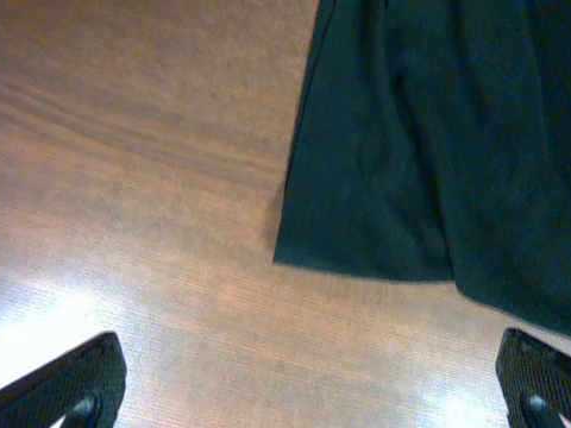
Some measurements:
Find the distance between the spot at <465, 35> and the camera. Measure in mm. 244 mm.
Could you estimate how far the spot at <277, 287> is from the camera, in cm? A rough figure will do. 26 cm.
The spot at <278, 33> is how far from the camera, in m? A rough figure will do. 0.26 m.
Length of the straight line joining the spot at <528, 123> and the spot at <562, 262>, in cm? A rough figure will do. 9 cm.
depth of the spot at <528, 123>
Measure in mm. 241 mm.
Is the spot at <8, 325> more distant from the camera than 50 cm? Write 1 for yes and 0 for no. 0
